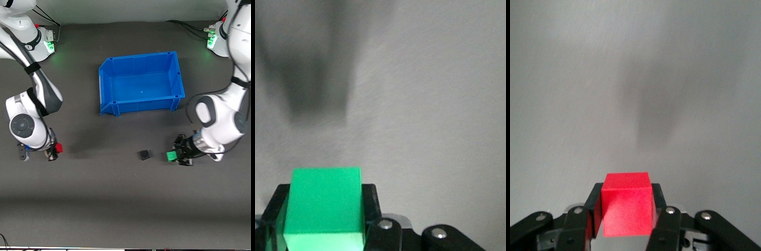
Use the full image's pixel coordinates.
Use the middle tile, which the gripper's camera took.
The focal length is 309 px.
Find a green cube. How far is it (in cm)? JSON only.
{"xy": [325, 214], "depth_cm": 13.3}
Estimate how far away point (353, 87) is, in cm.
17.6
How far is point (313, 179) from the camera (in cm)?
14.8
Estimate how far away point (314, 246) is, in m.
0.133
